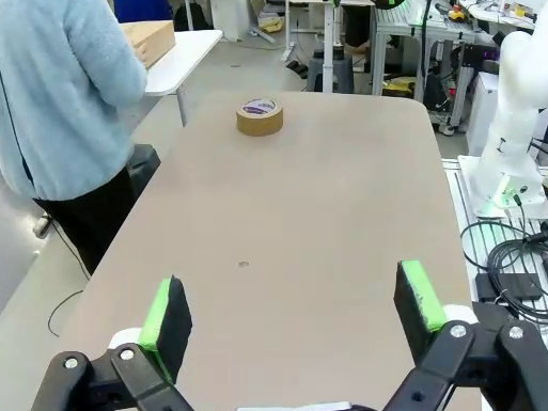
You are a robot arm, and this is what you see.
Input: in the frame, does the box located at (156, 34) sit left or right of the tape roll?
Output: Left.
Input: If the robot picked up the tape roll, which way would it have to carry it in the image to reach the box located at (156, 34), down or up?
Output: Up.
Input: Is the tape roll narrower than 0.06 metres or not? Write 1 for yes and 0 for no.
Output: 0
